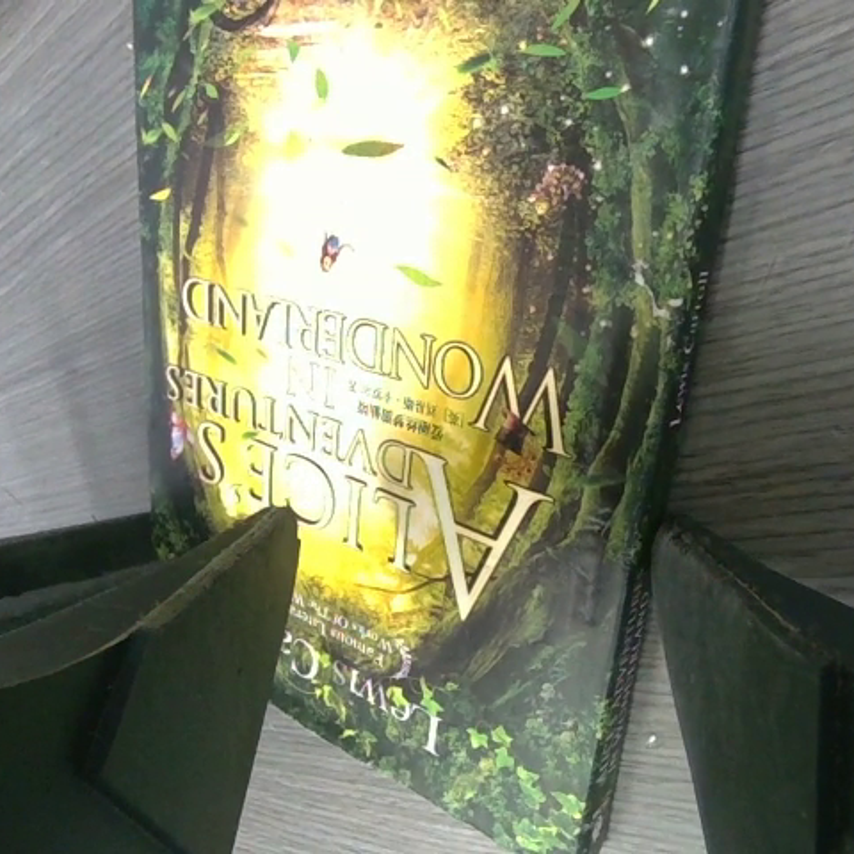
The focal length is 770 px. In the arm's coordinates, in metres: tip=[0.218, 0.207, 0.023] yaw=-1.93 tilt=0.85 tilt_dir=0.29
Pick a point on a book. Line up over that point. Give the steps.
Book: at (436, 185)
Where the gripper would land: (486, 522)
Error right in the image ≈ -0.010 m
Error up in the image ≈ 0.064 m
Image right, in the arm's axes = (cos(yaw), sin(yaw)) = (cos(-1.93), sin(-1.93)) = (-0.352, -0.936)
Image up, in the arm's axes = (-sin(yaw), cos(yaw)) = (0.936, -0.352)
Move = error right × image right + error up × image up = -0.010 × (-0.352, -0.936) + 0.064 × (0.936, -0.352) = (0.063, -0.013) m
Target = tip + move = (0.218, 0.207) + (0.063, -0.013) = (0.281, 0.194) m
Length of the move = √(0.063² + (-0.013)²) = 0.064 m
Lined up before moving (within 0.02 m)? 0.064 ≥ 0.02, so no
